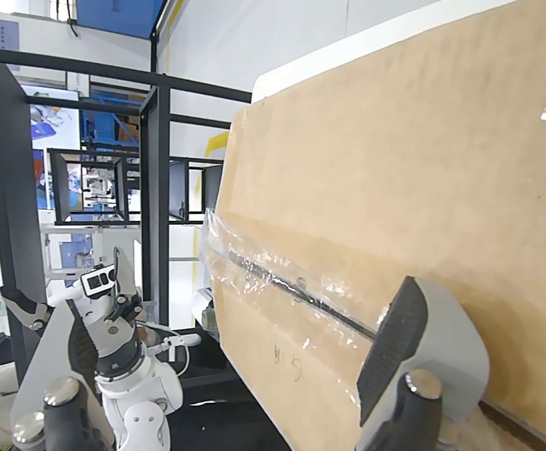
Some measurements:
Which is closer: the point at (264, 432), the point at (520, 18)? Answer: The point at (520, 18)
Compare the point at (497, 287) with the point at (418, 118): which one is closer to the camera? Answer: The point at (497, 287)
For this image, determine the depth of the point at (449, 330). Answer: Roughly 80 millimeters
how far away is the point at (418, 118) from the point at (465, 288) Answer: Roughly 66 millimeters
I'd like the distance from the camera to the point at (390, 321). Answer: Roughly 94 millimeters
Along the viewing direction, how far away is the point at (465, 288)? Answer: Roughly 112 millimeters
